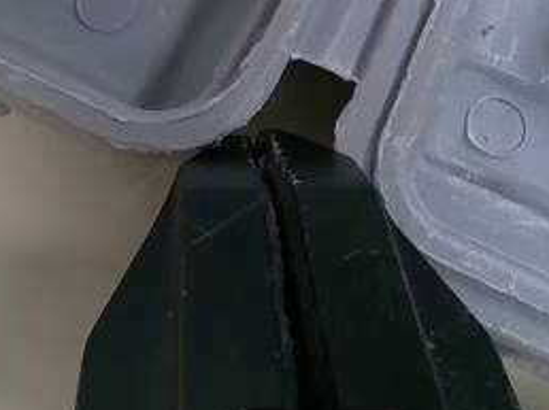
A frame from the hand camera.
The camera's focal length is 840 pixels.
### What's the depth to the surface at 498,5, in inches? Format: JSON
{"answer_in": 4.3}

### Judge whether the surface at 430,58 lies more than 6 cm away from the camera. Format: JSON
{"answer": true}

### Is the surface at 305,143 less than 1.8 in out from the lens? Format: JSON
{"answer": false}

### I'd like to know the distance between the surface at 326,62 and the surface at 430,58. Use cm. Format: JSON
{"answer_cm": 1.3}

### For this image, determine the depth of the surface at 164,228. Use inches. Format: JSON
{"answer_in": 2.8}

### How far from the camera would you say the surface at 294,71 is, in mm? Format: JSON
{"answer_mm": 99}

